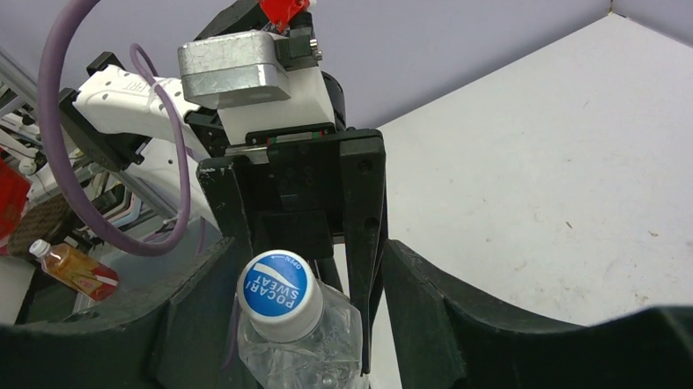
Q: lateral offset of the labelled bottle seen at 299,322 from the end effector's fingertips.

left by 0.3 cm

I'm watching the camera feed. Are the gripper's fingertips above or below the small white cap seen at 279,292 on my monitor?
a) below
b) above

b) above

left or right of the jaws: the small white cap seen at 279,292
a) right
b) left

b) left

